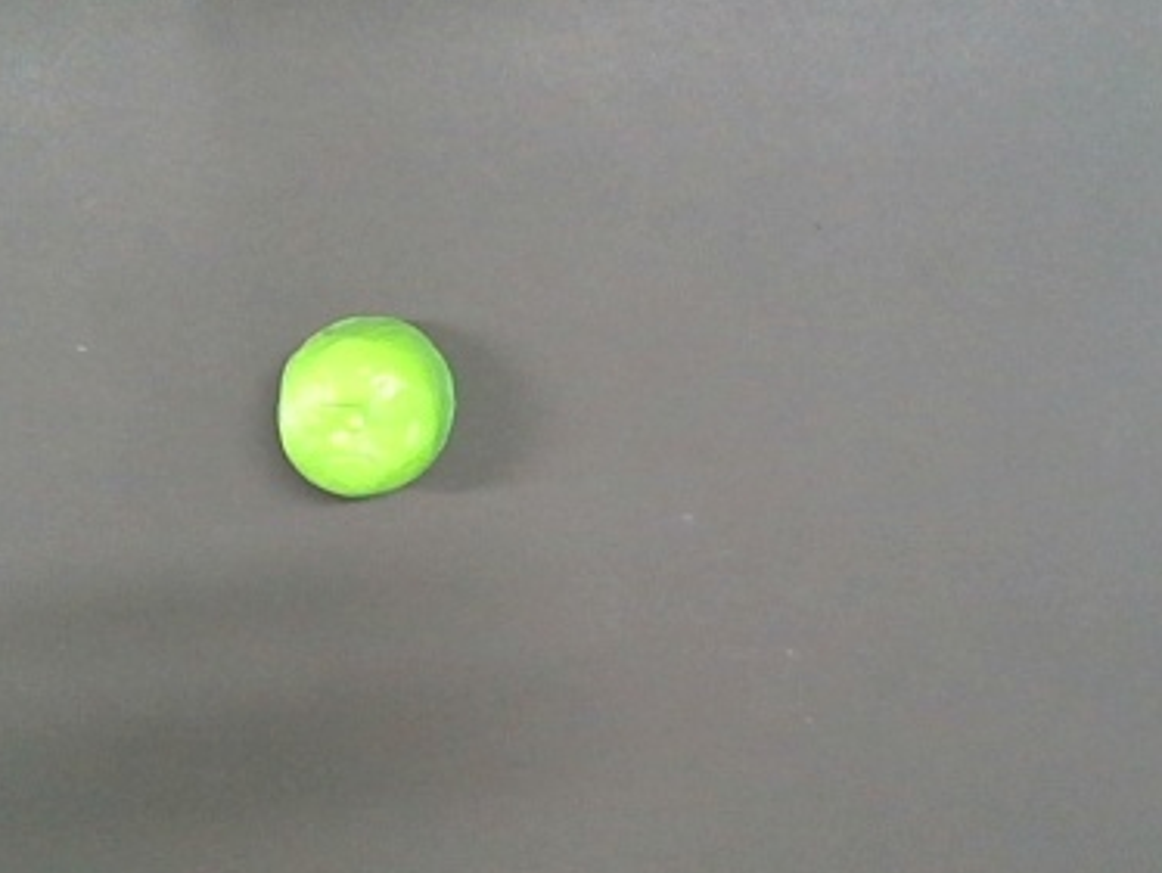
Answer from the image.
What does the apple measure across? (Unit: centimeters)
My estimate is 7.4 cm.
